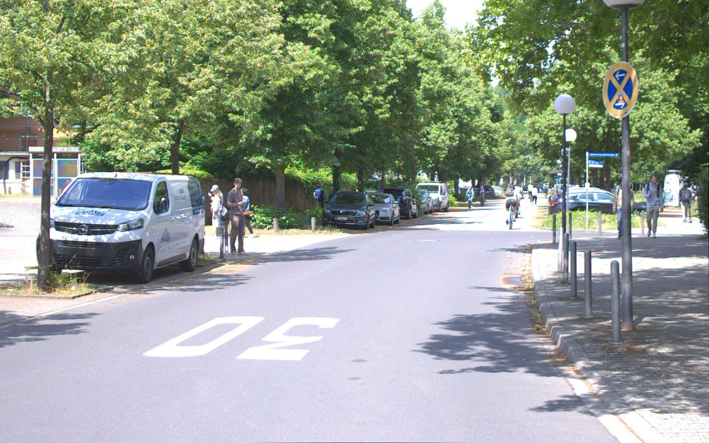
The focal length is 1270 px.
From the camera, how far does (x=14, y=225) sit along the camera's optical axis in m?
41.7

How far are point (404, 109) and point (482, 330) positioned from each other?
42.1 m

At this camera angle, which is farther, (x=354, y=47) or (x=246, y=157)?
(x=246, y=157)

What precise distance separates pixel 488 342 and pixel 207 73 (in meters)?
14.2

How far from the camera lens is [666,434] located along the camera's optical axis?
804cm

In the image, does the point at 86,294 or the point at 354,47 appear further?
the point at 354,47

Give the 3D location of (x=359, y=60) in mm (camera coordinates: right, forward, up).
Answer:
(247, 45092, 5550)

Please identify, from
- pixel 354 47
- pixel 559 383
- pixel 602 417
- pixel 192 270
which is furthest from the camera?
pixel 354 47

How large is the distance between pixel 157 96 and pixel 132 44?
654cm

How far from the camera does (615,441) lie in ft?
25.9

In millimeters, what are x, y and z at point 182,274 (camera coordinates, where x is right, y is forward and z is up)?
(-3132, 23416, -1064)

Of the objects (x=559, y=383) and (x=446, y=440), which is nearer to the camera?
(x=446, y=440)

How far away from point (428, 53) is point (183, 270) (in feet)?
102

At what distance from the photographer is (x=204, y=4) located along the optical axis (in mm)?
25905

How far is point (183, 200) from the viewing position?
76.7 ft

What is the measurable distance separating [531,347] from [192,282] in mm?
9961

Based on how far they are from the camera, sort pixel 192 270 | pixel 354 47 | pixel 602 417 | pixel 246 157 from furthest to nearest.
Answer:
pixel 246 157, pixel 354 47, pixel 192 270, pixel 602 417

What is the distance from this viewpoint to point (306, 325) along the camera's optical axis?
47.0 ft

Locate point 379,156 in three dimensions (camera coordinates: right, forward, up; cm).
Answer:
(117, 5381, 256)

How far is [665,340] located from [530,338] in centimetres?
165

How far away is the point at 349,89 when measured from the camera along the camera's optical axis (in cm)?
5172

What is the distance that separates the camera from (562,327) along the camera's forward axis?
1389 cm

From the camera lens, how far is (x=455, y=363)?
1123 cm
